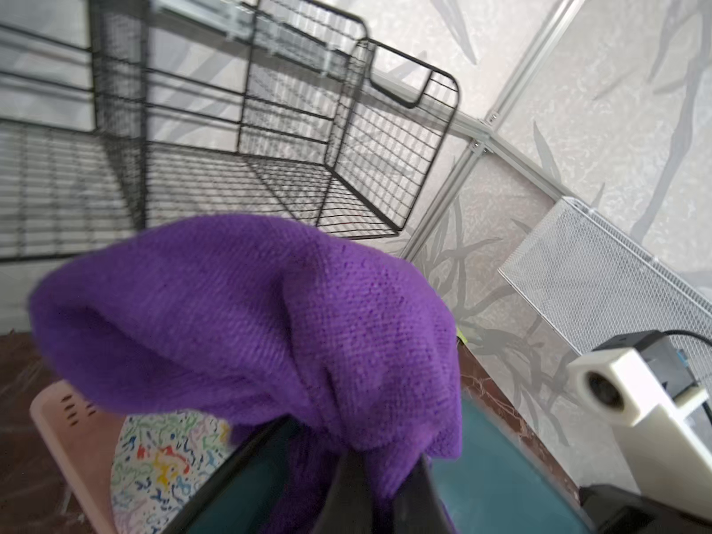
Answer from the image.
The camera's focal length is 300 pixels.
Which lies at the greater depth: the surface at x=392, y=503 or the surface at x=463, y=30?
The surface at x=463, y=30.
Tell me how far into the scene the surface at x=84, y=271 sits, measured from the camera. In millimetres, please.
65 mm.
Identify whichever of the surface at x=73, y=119 and the surface at x=50, y=54 lies farther from the camera.
The surface at x=73, y=119.
Check whether the surface at x=241, y=17 lies at a greater depth than the surface at x=522, y=311.
No.
How much distance lies between the surface at x=50, y=54 and the surface at x=463, y=30, point to point in millimetres?
518 mm.
I want to know how far the surface at x=241, y=17 is from the surface at x=522, y=311. In millimetres, please.
711 mm.
